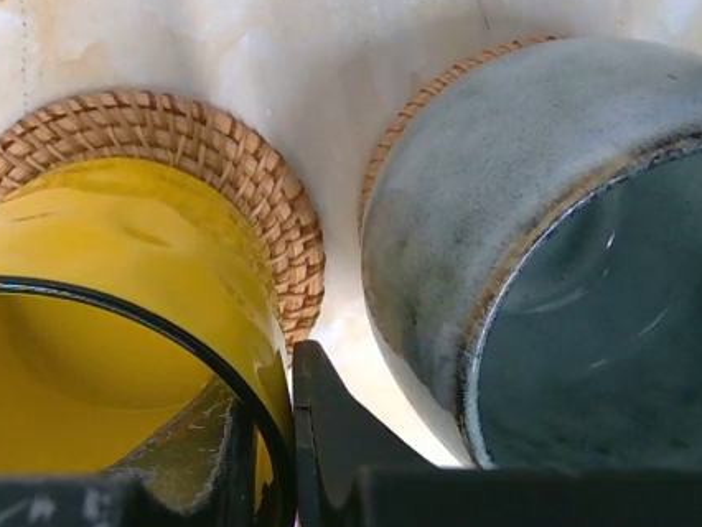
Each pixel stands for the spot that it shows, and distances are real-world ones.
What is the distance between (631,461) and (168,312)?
0.11 meters

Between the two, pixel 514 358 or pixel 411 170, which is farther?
pixel 514 358

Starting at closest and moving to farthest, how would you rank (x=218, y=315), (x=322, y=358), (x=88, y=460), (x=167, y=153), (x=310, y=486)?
1. (x=310, y=486)
2. (x=218, y=315)
3. (x=322, y=358)
4. (x=88, y=460)
5. (x=167, y=153)

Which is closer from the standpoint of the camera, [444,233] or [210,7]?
[444,233]

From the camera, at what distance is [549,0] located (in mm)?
176

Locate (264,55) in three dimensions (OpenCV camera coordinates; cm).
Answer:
(-2.3, -5.6, 17.1)

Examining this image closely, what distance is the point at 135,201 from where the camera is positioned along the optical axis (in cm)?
13.4

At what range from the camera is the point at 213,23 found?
167 millimetres

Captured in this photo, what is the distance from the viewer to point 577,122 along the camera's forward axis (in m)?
0.10

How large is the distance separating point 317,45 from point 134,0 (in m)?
0.05

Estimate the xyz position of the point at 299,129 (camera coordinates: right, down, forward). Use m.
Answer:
(-0.015, -0.038, 0.180)

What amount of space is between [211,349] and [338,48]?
0.10 m

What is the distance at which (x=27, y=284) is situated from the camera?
8.8 centimetres

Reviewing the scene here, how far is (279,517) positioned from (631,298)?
4.47 inches

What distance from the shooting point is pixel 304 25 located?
0.17 m

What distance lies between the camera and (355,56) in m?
0.17

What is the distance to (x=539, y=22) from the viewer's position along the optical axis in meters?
0.18

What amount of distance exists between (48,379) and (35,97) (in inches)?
2.97

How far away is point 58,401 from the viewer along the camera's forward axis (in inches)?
6.38

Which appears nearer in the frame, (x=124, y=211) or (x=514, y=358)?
(x=124, y=211)

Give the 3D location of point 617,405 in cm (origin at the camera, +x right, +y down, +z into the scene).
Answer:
(6.6, 3.5, 16.5)

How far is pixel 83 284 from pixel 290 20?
0.346 ft

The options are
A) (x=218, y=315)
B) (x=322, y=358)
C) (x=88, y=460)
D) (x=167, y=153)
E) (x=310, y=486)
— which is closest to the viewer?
(x=310, y=486)
